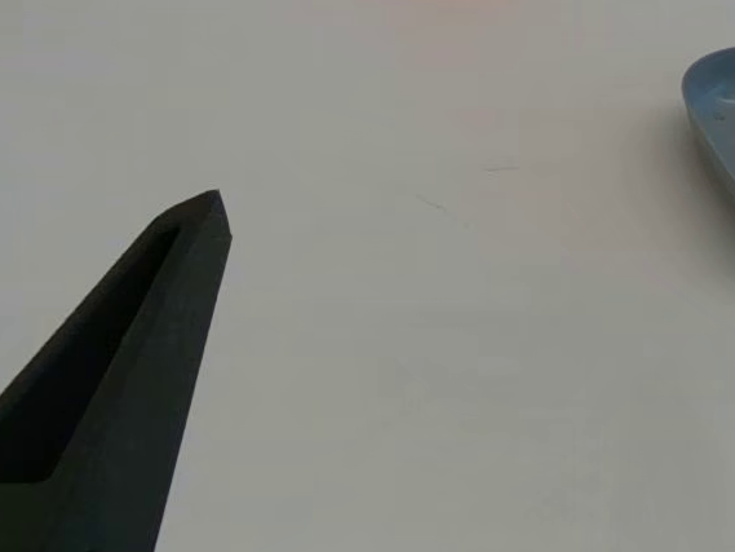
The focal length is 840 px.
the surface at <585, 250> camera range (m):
0.28
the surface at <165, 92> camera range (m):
0.38
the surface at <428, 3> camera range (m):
0.43
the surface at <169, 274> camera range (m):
0.10
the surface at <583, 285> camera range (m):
0.27
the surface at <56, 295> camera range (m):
0.29
